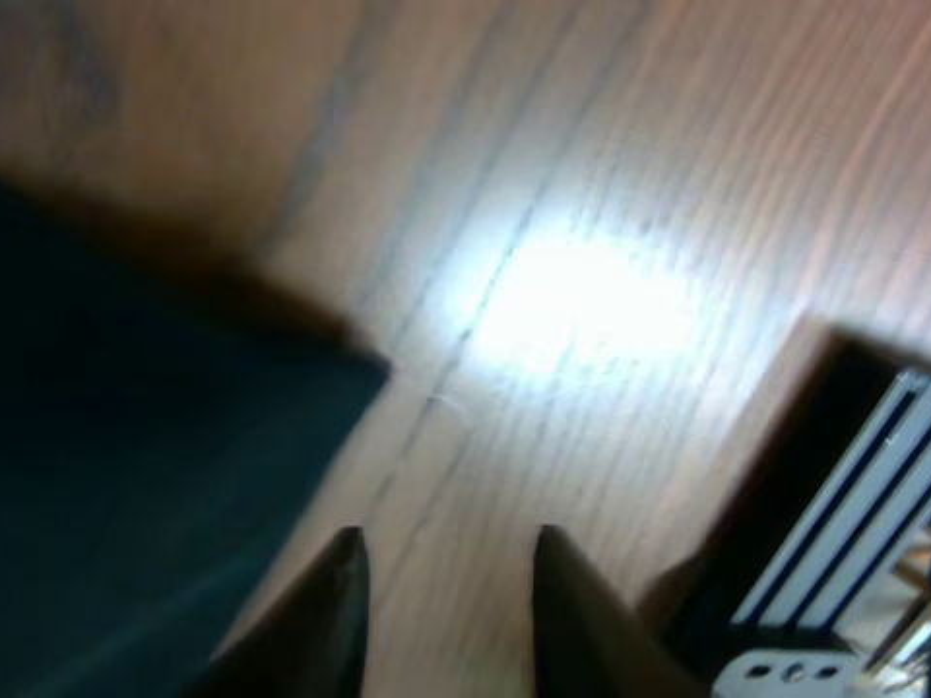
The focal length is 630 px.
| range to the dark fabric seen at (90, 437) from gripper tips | 9 centimetres |
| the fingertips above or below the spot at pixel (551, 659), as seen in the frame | above |
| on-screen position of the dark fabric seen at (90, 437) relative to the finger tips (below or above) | above |
